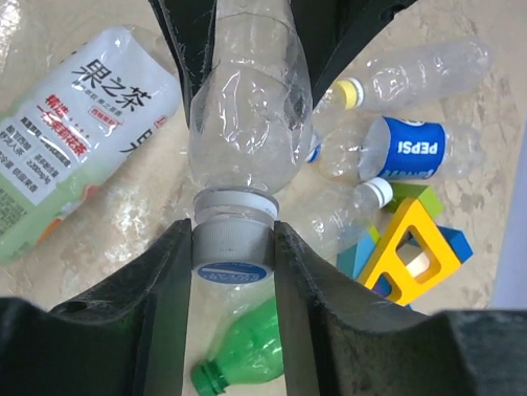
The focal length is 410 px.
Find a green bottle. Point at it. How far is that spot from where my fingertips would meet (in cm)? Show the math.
Where the fingertips would meet: pixel (233, 232), depth ≈ 14.9 cm
Green bottle: pixel (248, 358), depth ≈ 34.8 cm
Ahead = object depth - fingertip depth = 34.8 - 14.9 = 19.9 cm
Right of the fingertips ≈ 1.1 cm
Down from the fingertips ≈ 13.2 cm
Total distance = √(ahead² + right² + down²) = √(19.9² + 1.1² + 13.2²) = 23.9 cm
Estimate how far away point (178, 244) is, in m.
0.117
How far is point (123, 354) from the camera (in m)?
0.061
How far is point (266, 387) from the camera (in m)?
0.404
